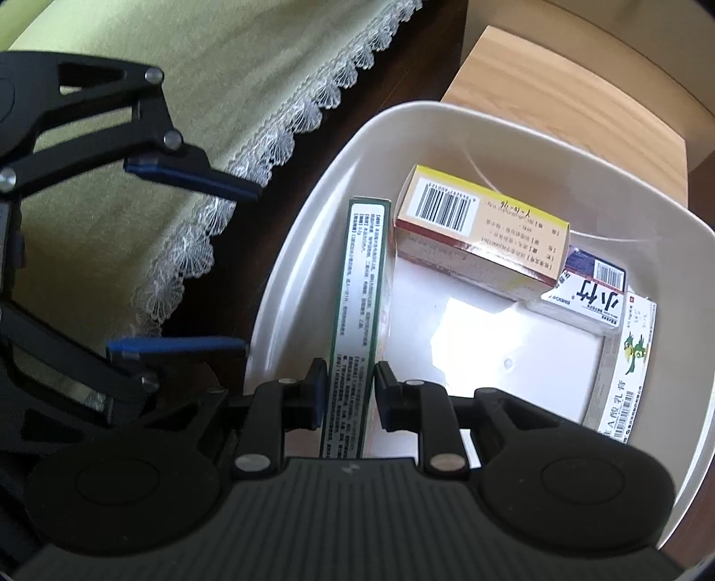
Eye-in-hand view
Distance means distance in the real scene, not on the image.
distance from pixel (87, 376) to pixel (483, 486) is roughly 4.3 in
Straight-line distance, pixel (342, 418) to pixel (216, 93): 11.4 in.
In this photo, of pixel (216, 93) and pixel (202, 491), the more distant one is pixel (216, 93).
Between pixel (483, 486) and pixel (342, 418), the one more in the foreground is pixel (483, 486).
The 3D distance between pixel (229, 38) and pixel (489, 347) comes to 13.5 in.
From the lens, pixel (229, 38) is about 8.7 in away.
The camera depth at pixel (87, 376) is 3.1 in.
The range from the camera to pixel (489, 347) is 9.4 in.
